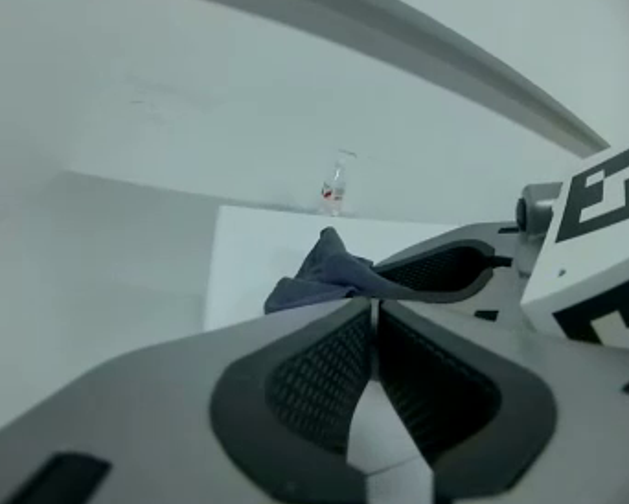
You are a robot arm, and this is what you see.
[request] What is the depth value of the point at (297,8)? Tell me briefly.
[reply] Roughly 610 millimeters from the viewpoint.
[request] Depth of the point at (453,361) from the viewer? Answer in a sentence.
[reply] The depth is 69 millimeters.
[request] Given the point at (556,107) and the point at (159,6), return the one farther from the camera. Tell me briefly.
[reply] the point at (556,107)
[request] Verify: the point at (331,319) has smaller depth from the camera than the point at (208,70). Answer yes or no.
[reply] Yes
